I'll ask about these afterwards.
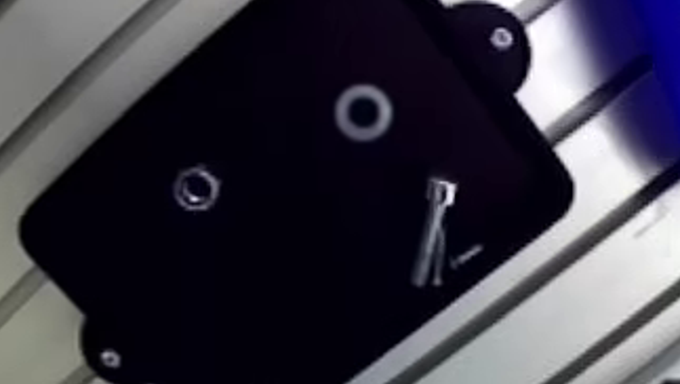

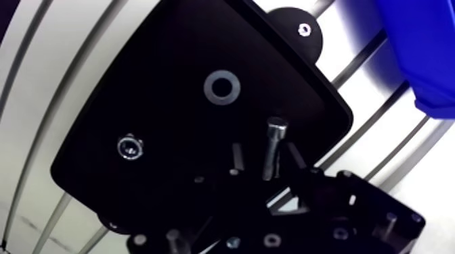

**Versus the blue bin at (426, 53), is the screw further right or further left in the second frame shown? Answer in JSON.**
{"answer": "left"}

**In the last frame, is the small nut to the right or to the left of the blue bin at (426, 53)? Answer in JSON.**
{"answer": "left"}

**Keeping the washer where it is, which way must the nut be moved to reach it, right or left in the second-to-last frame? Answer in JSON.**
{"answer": "right"}

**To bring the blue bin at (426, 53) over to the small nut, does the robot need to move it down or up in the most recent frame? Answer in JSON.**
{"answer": "down"}

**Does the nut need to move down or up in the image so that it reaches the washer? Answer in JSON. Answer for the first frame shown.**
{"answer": "up"}

